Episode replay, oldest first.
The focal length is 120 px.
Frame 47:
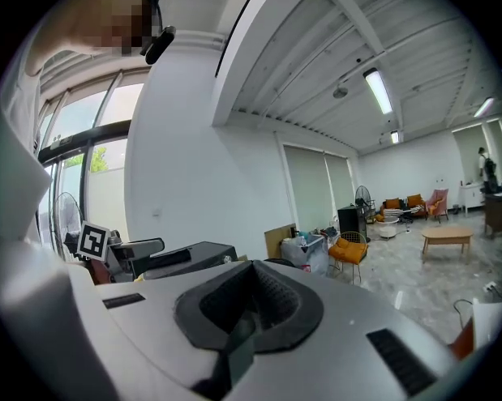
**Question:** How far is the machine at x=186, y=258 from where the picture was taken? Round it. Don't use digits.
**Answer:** Sixty-nine centimetres.

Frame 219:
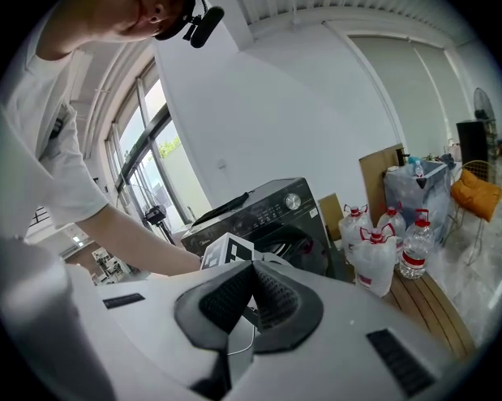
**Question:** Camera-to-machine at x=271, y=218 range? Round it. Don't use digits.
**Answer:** Forty-seven centimetres.

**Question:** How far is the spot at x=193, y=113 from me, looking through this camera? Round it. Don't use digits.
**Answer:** One hundred twenty-five centimetres.

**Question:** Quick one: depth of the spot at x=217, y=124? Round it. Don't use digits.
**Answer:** One hundred twenty-two centimetres.

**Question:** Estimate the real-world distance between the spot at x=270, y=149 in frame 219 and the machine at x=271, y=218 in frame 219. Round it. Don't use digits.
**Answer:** Ninety centimetres.

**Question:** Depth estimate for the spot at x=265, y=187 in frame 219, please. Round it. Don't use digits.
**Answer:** Seventy-nine centimetres.

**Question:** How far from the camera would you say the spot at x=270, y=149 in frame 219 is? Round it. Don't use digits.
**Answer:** One hundred fifteen centimetres.

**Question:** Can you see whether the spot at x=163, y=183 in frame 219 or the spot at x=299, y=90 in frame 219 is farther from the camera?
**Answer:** The spot at x=163, y=183 in frame 219.

